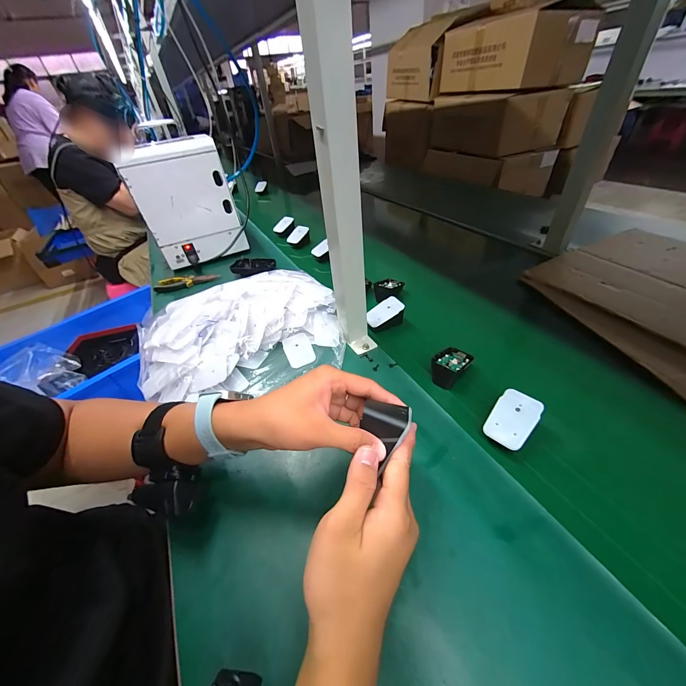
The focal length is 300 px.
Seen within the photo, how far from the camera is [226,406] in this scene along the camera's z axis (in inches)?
10.93

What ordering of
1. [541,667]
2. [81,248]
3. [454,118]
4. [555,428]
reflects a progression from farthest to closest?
[81,248]
[454,118]
[555,428]
[541,667]

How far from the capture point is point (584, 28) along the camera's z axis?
109.7 centimetres

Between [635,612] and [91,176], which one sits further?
[91,176]

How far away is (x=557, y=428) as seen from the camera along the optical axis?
376 millimetres

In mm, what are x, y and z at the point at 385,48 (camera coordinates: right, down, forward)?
(295, -2061, 2071)

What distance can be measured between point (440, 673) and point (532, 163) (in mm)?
1684

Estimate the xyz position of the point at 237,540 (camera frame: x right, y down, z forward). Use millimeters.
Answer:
(-109, 204, 306)

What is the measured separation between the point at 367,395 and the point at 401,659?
0.20 meters

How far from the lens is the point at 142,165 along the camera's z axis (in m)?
0.64

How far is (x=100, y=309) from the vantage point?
3.116 feet

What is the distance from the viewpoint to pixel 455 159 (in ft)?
4.82

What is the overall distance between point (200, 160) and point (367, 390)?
0.71 metres

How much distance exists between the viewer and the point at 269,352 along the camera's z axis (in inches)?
20.07

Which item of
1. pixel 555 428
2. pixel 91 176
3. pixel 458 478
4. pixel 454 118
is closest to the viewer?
pixel 458 478

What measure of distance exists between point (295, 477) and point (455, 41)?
1830 mm

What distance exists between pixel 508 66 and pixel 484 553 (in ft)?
5.33

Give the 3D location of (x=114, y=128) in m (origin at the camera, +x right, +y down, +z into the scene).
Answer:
(-0.892, -0.835, 1.155)

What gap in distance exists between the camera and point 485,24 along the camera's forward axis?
1.18 meters

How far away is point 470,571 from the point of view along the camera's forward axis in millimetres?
264

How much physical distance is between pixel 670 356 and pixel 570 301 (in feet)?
0.52

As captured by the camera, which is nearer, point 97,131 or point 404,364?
point 404,364

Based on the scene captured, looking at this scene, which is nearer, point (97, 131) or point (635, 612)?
point (635, 612)
